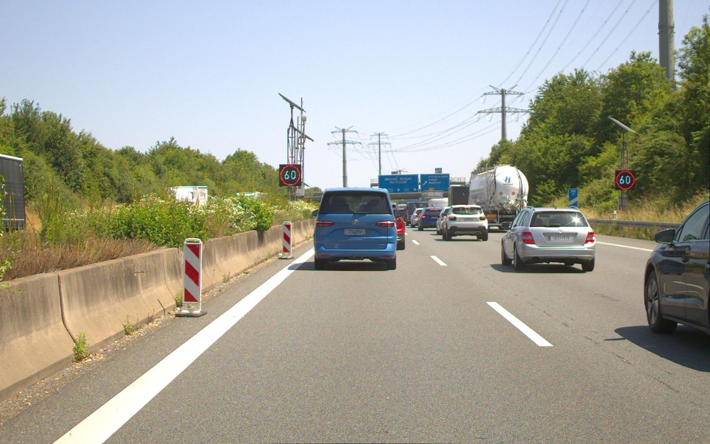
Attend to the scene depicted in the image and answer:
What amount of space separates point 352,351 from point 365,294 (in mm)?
8068

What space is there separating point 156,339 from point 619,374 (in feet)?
17.3

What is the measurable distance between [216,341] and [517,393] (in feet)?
14.7

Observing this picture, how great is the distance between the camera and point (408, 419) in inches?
351

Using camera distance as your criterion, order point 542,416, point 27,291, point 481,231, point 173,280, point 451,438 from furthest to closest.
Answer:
point 481,231 > point 173,280 > point 27,291 > point 542,416 > point 451,438

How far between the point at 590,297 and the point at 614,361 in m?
8.15

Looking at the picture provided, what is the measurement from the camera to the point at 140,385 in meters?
10.6

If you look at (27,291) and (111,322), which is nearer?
(27,291)

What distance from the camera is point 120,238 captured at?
56.9 feet

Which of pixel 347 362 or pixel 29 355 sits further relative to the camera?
pixel 347 362

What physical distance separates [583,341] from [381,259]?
1532cm

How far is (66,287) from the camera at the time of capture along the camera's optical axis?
1191 centimetres

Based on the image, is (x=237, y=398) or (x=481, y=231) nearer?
(x=237, y=398)

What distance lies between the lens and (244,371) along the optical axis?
11.4 meters

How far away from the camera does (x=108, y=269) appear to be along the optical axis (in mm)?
13724

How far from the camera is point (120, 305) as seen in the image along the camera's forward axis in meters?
14.2

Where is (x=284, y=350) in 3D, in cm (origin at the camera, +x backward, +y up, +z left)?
(-1301, -136, 70)

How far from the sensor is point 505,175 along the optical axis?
71.2m

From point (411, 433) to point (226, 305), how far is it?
10267mm

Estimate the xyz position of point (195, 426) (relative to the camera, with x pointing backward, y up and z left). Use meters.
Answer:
(-8.71, -1.42, 1.08)

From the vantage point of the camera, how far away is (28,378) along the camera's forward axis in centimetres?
999

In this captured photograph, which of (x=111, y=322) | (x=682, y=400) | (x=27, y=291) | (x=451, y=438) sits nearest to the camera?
(x=451, y=438)

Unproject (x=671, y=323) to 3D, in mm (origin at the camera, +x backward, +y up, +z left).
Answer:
(-14350, -1194, -3610)
